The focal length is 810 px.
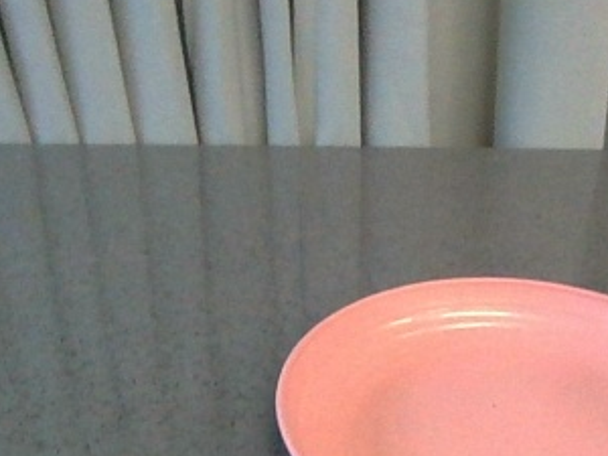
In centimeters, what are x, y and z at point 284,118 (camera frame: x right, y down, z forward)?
(-1.5, -9.0, 69.9)

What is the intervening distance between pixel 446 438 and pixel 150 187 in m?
0.369

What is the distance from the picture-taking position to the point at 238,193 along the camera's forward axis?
614 millimetres

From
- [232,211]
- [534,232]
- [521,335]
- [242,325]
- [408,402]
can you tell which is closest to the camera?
[408,402]

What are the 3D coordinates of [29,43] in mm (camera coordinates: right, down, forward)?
(-217, -144, 693)

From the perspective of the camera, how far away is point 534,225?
0.550m

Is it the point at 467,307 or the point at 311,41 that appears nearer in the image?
the point at 467,307

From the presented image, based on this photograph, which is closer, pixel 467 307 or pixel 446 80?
pixel 467 307

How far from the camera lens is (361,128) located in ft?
2.332

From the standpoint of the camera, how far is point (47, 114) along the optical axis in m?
0.720

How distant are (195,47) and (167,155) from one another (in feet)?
0.291

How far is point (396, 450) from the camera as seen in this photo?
1.042 feet

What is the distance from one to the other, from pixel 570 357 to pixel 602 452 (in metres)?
0.068

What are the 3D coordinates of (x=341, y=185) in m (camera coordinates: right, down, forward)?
(0.029, -0.031, 0.629)

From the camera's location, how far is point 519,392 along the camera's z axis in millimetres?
352

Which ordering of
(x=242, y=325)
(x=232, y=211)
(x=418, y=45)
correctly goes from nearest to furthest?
(x=242, y=325), (x=232, y=211), (x=418, y=45)

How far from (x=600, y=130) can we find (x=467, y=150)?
12.0 centimetres

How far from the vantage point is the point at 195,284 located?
0.477m

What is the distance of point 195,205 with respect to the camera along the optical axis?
59.5 centimetres

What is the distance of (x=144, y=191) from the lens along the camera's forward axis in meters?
0.621

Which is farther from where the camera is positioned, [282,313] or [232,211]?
[232,211]

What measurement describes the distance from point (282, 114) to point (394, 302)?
339 mm
